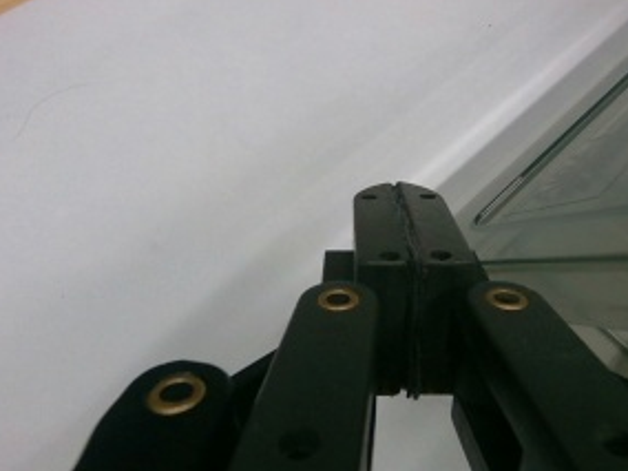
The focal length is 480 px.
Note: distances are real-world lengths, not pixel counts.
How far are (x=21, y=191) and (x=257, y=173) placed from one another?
81 millimetres

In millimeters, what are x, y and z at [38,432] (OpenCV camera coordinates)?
(-77, 56, 141)

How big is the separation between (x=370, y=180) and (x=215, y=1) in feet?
0.357

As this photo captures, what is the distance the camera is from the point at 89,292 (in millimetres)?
159

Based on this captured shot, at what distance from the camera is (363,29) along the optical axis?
8.10 inches

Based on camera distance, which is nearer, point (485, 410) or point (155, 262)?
point (485, 410)

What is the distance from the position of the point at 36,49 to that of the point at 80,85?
26 mm

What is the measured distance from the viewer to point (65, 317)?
0.155 metres

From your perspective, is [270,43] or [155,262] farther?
[270,43]

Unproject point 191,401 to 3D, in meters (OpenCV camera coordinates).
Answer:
(-0.015, 0.021, 0.062)

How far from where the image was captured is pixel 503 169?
17.7 centimetres

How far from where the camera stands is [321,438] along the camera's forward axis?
0.052 metres

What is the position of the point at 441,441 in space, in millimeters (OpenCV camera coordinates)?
(38, 61, 137)

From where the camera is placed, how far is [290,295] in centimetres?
15.7

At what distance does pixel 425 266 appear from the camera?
3.25 inches

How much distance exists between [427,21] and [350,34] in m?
0.036

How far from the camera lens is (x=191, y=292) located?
158 mm

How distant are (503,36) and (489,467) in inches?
7.54

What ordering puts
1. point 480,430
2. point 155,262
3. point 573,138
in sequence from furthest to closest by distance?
point 573,138, point 155,262, point 480,430

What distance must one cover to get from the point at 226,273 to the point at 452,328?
95 millimetres

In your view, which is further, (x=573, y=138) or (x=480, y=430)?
(x=573, y=138)

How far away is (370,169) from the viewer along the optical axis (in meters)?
0.177

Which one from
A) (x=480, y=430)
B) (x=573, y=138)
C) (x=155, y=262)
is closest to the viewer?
(x=480, y=430)
